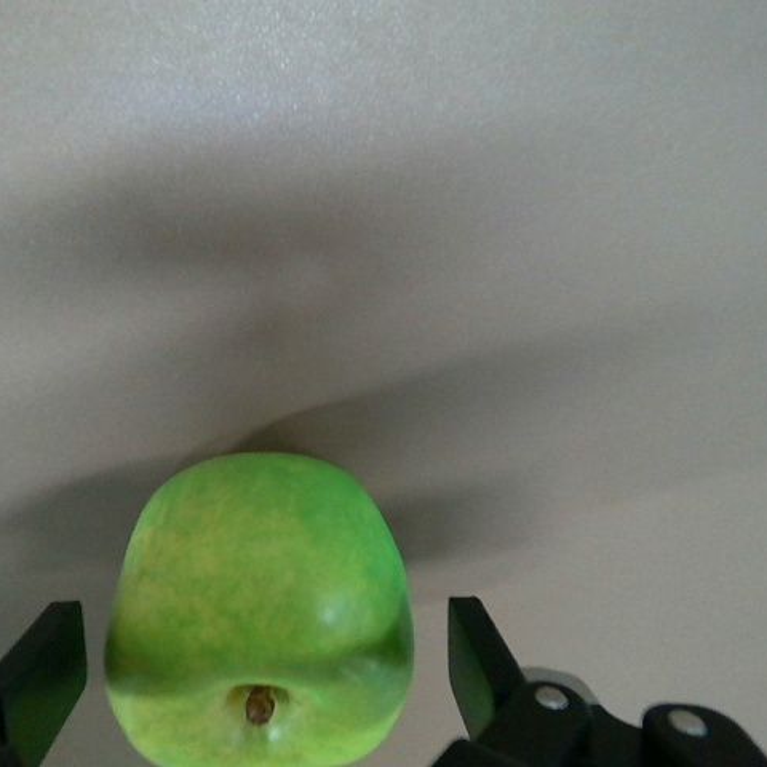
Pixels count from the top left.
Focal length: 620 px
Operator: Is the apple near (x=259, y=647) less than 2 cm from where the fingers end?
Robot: nope
